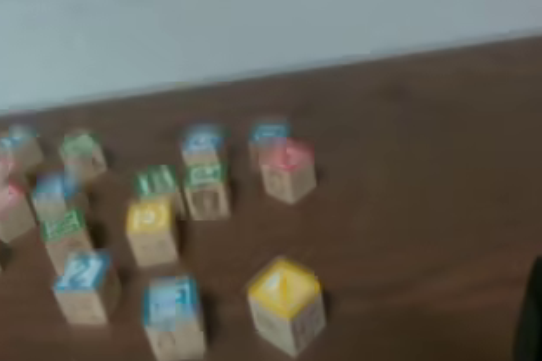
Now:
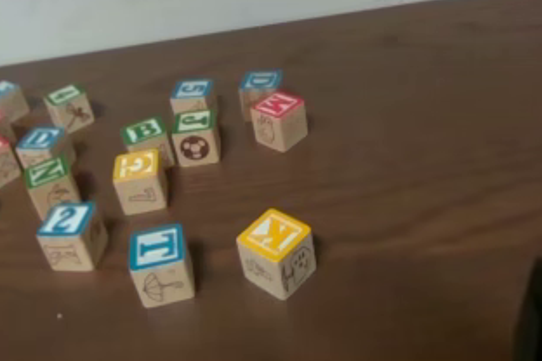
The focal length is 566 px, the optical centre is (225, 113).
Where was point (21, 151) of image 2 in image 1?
[36, 201]
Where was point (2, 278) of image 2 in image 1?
[18, 330]
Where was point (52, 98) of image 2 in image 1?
[67, 149]
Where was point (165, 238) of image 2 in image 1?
[178, 291]
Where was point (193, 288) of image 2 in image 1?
[205, 343]
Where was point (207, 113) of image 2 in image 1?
[218, 167]
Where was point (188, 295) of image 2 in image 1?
[200, 350]
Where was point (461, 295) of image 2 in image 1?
[467, 353]
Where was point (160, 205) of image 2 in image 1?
[173, 257]
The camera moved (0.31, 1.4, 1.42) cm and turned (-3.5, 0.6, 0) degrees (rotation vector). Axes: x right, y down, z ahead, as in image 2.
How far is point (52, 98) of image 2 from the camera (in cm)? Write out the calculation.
Same point in image 1: (67, 149)
Lens distortion: small
Without the rotation = (67, 149) rotated by (3.5, -0.6, 0) degrees = (61, 114)
Parallax in y = 114 - 98 = 16 px
Pixels from centre = 114 - 113 = 1 px
Depth = (focal length * move down - pixels from centre * move ahead) / parallax = (566 * 1.4 - 1 * 1.42) / 16 = (792.4 - 1.42) / 16 = 790.98 / 16 = 49.4 cm
